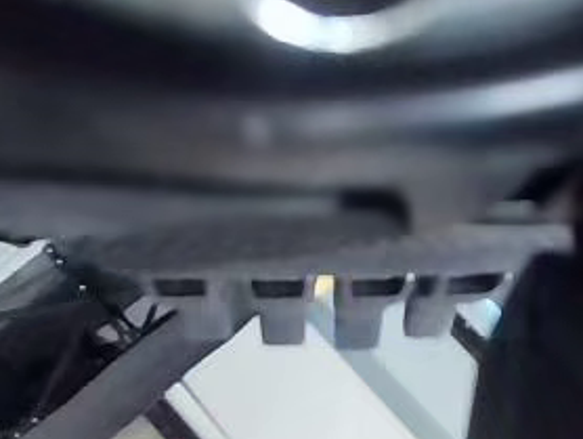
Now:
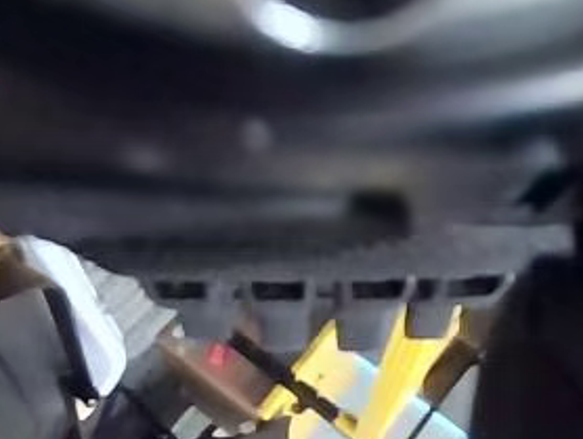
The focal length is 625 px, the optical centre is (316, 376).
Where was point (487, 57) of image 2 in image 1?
moved
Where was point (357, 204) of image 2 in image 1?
on the gripper
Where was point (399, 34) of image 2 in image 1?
moved
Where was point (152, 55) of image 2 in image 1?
on the gripper
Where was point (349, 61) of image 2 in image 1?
moved
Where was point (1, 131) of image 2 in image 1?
on the gripper
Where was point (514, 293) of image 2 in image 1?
on the gripper
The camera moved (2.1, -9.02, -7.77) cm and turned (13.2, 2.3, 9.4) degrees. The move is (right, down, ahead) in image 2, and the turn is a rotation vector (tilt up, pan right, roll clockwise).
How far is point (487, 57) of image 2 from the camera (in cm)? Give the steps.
In image 1: it moved, so can't triangulate
Depth by eye: about 4.7 cm
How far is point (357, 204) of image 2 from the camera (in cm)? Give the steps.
In image 1: it moves with the camera, so can't triangulate
Depth by eye: about 5.8 cm
